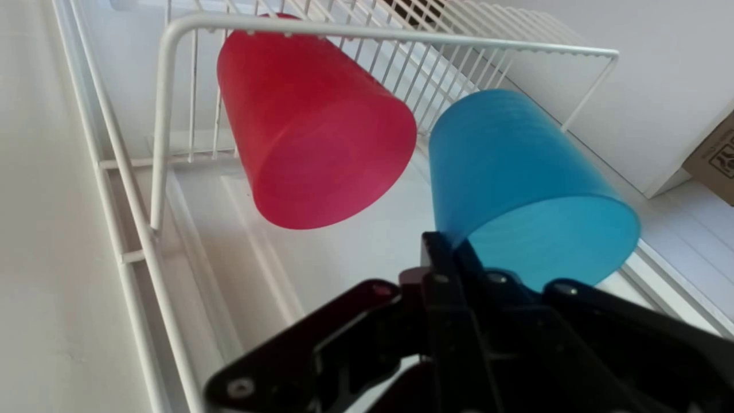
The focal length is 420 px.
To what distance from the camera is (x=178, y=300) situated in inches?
8.79

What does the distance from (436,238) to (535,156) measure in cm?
4.7

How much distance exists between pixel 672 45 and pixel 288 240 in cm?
80.8

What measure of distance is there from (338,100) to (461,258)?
0.084 metres

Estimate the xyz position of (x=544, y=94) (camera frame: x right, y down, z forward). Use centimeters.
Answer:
(40.7, -26.8, 98.6)

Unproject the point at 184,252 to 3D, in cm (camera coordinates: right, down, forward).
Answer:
(-10.8, 2.5, 24.5)

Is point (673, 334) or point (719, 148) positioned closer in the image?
point (673, 334)

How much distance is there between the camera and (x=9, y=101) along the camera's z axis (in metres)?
0.286

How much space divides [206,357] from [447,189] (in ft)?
0.476

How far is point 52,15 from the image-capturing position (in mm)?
365

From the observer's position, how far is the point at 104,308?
0.209m

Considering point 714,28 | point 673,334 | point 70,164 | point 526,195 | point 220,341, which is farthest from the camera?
point 714,28

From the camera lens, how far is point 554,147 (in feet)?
0.522

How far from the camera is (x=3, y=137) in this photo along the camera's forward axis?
0.866ft

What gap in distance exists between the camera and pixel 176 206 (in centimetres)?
26.7

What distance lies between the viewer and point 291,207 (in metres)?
0.204

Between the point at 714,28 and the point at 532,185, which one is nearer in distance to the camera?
the point at 532,185

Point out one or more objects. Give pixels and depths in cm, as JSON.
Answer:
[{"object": "blue cup", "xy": [516, 155], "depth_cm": 15.6}]
